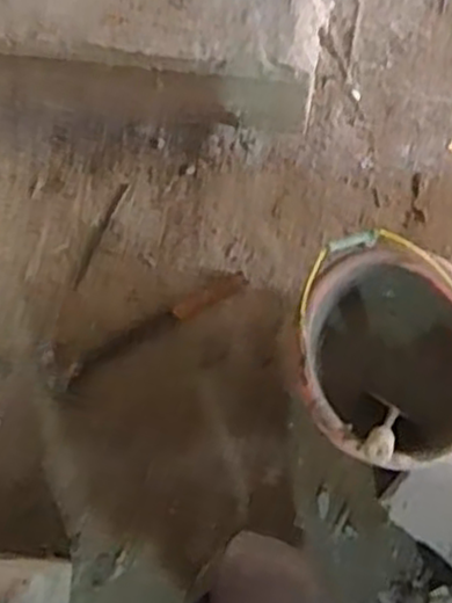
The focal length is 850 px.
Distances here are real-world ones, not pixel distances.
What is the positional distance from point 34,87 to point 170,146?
0.253 meters

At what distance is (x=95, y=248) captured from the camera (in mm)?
1424

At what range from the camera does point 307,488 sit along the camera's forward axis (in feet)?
4.345

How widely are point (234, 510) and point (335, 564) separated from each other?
0.547 ft

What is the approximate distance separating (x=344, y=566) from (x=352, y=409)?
23.5 cm

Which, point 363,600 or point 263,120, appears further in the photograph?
point 263,120

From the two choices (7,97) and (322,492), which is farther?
(7,97)

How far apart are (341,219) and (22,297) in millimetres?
542

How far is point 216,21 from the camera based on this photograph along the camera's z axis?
125.7 cm

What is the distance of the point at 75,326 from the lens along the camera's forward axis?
1.387 m

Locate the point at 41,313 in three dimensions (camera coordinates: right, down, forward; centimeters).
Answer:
(-29.7, 1.7, 139.1)

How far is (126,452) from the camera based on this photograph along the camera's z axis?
4.433ft

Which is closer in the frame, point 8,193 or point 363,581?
point 363,581

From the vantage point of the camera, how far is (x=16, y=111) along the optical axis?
1.464 metres

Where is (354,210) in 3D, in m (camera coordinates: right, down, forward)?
(0.219, -0.156, 1.431)

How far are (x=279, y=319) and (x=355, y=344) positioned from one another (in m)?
0.169

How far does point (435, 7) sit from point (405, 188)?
0.368 m

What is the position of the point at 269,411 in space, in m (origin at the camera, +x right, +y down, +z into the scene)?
(0.070, 0.170, 1.367)

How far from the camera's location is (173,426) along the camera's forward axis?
1358 mm

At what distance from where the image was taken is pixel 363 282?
1229 millimetres

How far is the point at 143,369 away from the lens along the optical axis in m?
1.378
